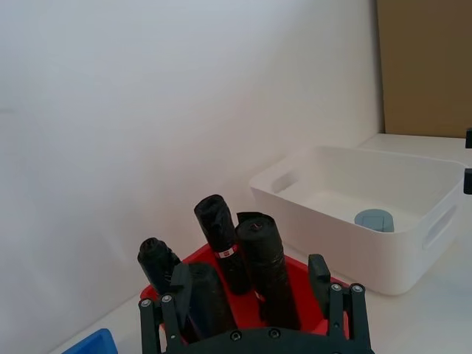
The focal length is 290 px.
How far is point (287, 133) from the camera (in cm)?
66.5
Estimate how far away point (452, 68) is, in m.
0.656
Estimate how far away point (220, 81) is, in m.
0.546
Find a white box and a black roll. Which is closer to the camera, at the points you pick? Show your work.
White box: at (315, 192), depth ≈ 63.1 cm
Black roll: at (259, 241), depth ≈ 30.5 cm
Depths: 30.5 < 63.1
Closer to the camera: black roll
